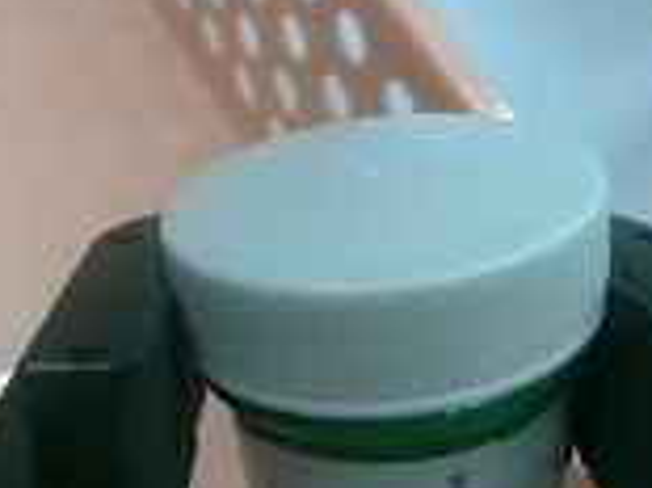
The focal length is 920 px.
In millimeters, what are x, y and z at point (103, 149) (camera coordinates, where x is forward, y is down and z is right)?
(218, -22, -52)

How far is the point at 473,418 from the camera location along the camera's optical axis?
69 millimetres

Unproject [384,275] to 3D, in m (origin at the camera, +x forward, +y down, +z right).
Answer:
(0.065, 0.002, 0.004)

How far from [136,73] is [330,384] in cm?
17.5

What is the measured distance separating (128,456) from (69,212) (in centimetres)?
15.4

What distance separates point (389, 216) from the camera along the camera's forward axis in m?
0.074

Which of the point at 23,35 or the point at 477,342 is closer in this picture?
the point at 477,342

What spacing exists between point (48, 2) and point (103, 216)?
0.062 m

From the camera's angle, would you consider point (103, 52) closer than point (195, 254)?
No

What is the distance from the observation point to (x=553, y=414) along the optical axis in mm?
75

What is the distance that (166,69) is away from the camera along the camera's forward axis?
229 millimetres

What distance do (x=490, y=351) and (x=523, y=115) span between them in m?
0.176

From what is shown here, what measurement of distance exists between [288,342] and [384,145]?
2.8cm

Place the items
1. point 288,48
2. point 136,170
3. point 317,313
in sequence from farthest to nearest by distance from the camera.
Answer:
1. point 136,170
2. point 288,48
3. point 317,313

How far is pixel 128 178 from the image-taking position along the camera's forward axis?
21.5 centimetres

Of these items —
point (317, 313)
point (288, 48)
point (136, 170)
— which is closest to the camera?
point (317, 313)

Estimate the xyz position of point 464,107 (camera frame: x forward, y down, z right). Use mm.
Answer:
(135, -20, 20)

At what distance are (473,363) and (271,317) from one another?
0.015 m

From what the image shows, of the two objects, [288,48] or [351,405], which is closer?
[351,405]

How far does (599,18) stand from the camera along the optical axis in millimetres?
250

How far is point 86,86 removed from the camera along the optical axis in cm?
22.5

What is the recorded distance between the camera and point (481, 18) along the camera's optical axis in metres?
0.247

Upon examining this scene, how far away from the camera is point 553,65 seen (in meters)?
0.242
